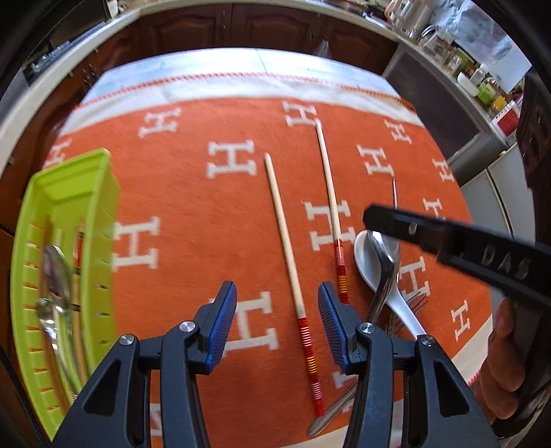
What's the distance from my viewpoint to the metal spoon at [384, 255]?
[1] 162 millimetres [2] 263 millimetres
[1]
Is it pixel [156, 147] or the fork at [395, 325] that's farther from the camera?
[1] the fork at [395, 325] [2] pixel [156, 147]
[2]
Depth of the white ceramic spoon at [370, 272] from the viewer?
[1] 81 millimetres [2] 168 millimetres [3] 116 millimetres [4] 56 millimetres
[2]
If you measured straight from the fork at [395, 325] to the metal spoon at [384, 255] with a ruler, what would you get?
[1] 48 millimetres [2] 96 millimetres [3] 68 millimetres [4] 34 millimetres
[3]
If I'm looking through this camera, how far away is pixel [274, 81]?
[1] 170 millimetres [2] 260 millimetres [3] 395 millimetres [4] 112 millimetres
[2]
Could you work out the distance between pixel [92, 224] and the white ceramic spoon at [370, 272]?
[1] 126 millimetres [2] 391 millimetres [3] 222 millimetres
[3]
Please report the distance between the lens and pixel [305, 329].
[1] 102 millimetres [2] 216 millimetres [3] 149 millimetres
[3]
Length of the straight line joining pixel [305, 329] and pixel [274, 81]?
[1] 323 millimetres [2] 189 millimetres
[1]
